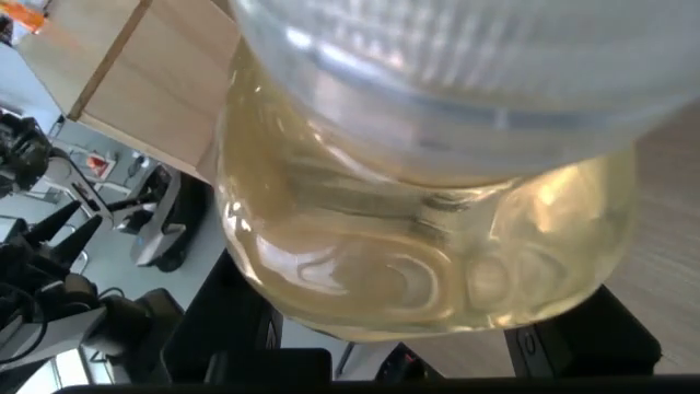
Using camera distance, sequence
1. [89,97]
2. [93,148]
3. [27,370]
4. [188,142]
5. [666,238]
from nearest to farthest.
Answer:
[666,238]
[27,370]
[89,97]
[188,142]
[93,148]

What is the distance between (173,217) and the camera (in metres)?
1.883

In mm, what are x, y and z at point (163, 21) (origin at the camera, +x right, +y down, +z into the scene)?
(-371, -346, 706)

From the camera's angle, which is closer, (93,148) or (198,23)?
(198,23)

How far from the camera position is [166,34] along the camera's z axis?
71.6 cm

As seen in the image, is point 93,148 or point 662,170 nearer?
point 662,170

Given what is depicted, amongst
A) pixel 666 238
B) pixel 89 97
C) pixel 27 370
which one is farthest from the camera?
pixel 89 97

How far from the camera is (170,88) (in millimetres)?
758

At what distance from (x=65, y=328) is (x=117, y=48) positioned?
1.653 ft

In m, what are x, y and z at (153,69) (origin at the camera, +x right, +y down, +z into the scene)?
(-0.401, -0.256, 0.725)

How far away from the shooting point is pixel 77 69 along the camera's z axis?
70.5 cm

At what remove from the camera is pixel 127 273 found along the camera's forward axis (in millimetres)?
2247

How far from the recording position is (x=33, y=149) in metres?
1.458

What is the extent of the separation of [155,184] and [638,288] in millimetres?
2178

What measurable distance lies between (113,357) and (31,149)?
1356 mm

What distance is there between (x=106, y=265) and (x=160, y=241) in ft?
3.079

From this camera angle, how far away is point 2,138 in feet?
4.560

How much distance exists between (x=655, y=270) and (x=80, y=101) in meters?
0.890

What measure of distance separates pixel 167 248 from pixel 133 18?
4.851ft

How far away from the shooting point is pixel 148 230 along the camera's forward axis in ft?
6.188

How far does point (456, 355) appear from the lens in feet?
1.290

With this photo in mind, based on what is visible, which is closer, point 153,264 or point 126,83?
point 126,83

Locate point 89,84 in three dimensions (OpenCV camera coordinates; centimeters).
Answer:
(-48.9, -20.6, 66.3)
